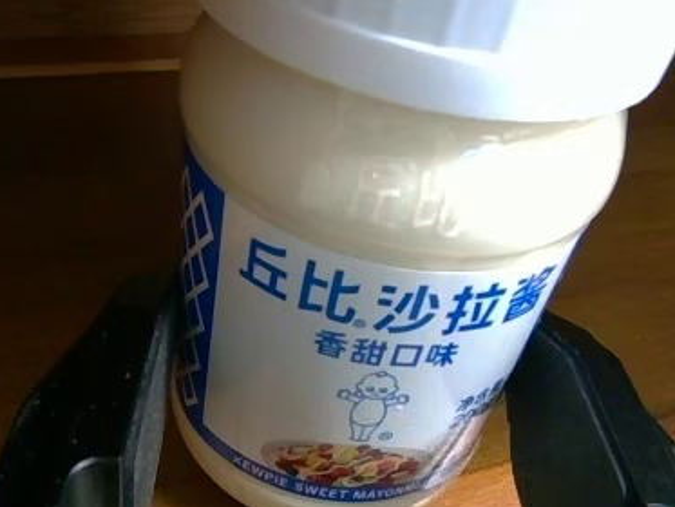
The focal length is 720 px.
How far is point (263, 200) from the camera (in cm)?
7.3
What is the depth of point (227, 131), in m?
0.074
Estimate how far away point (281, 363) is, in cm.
8.6
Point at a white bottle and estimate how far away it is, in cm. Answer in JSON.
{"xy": [442, 11], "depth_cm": 5.8}
